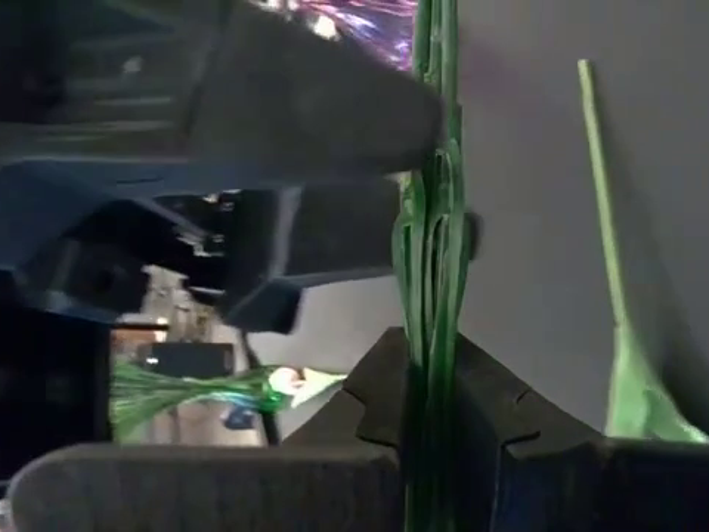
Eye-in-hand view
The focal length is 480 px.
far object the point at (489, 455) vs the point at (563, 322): the point at (563, 322)
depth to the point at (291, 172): 7.6 cm
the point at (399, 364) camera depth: 8.3 cm
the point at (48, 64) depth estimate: 7.8 cm
